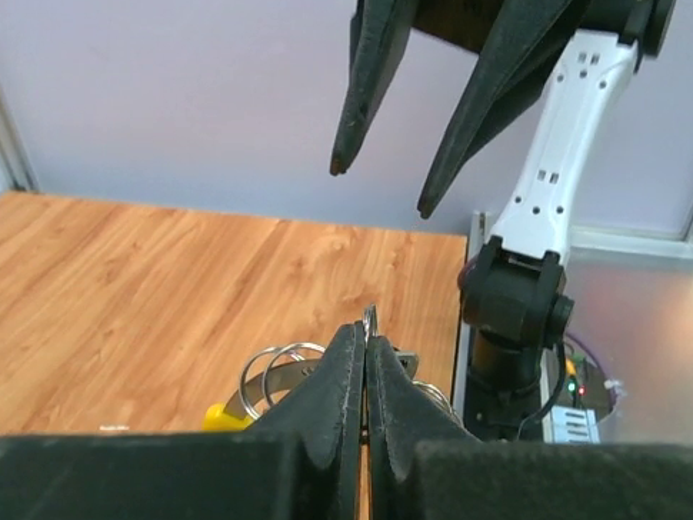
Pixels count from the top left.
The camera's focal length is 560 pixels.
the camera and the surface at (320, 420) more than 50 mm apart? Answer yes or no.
yes
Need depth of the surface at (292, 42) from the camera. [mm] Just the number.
713
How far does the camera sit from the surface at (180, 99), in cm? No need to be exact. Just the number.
79
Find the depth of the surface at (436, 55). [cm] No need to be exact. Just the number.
68
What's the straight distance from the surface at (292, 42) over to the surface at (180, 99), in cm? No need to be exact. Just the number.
19
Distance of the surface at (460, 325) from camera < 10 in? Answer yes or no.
no
